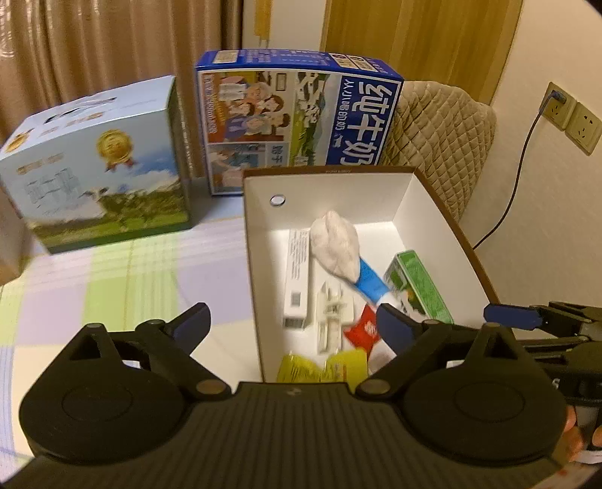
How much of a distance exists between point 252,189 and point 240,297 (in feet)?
0.45

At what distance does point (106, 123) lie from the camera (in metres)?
0.24

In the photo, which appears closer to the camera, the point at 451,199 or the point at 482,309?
the point at 482,309

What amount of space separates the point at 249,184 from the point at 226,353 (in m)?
0.20

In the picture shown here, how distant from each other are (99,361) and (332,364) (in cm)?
24.3

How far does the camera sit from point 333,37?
0.35m

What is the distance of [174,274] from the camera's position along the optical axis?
0.36 m

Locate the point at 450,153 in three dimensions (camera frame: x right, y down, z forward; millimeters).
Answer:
(360, -196, 554)

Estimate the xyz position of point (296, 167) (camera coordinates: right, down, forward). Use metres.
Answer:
(0.003, -0.086, 0.334)

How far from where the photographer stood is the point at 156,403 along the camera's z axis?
0.05m

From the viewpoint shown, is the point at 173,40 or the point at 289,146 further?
the point at 173,40

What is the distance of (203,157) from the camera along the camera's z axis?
15.38 inches

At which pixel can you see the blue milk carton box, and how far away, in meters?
(301, 120), 0.364 meters

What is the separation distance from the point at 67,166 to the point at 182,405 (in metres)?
0.35

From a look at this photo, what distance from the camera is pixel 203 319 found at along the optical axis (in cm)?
12.5

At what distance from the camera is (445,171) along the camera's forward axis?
1.930 ft

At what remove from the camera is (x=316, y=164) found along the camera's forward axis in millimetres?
426

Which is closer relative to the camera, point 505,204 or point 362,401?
point 362,401
